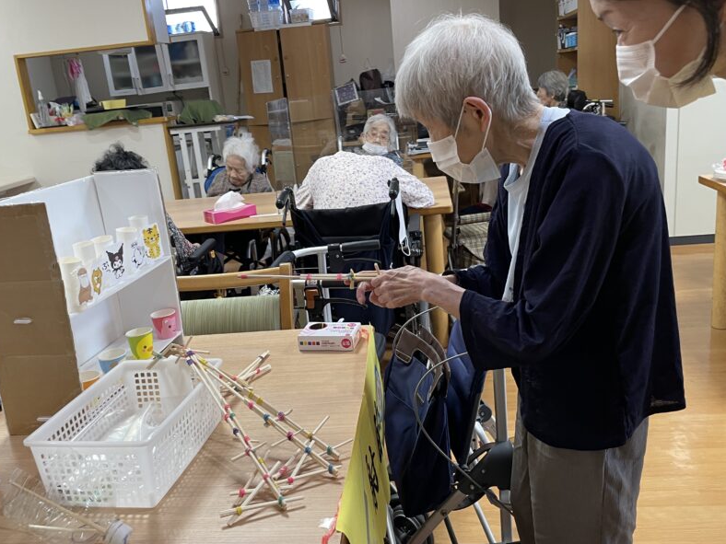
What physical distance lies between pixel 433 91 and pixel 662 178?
159 inches

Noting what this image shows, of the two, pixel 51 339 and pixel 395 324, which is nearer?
pixel 51 339

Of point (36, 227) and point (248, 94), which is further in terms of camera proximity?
point (248, 94)

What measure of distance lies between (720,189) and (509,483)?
2349 mm

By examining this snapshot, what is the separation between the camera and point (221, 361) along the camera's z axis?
158 cm

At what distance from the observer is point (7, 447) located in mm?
1313

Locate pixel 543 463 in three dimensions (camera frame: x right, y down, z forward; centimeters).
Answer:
(34, 36, 127)

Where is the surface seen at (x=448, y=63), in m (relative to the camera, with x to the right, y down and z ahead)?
(0.15, -0.37, 1.19)

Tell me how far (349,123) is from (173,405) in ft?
15.5

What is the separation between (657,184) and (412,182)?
222 centimetres

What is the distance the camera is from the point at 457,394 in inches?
63.5

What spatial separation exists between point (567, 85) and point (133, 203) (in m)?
4.25

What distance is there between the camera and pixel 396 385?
1.64 meters

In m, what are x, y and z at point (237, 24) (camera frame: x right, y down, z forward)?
(-1.52, -2.98, 8.00)

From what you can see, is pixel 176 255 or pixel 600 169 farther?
pixel 176 255

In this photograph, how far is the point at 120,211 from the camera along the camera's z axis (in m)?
1.85

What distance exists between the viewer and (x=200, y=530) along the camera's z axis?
1.00 m

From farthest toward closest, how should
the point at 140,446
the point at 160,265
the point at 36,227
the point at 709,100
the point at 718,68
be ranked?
the point at 709,100
the point at 160,265
the point at 36,227
the point at 140,446
the point at 718,68

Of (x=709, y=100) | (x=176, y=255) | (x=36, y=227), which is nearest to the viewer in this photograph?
(x=36, y=227)

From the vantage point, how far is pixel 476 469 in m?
1.57

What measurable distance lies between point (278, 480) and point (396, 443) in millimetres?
519

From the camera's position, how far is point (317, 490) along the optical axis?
109cm

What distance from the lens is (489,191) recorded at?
5571mm
